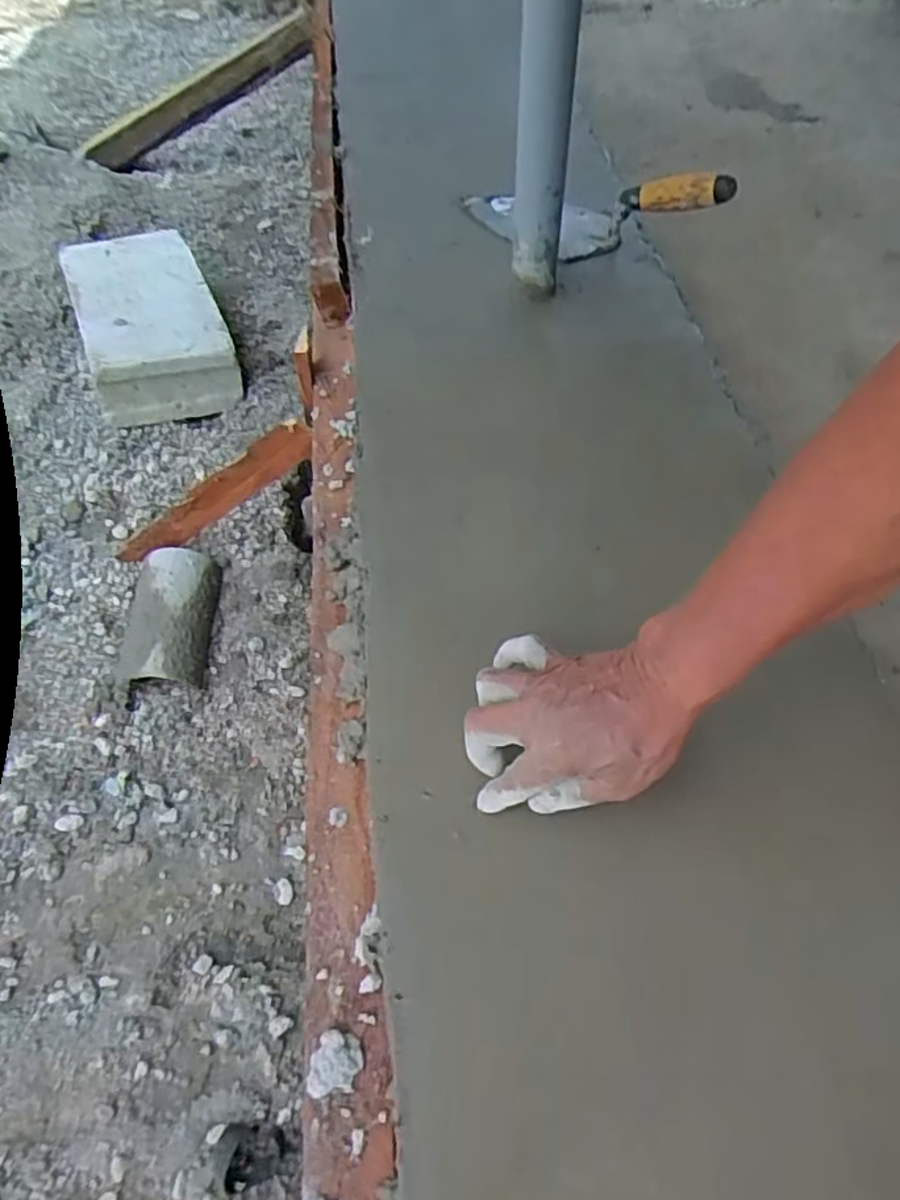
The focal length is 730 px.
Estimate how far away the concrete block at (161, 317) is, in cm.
112.3
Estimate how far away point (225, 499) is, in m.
0.84
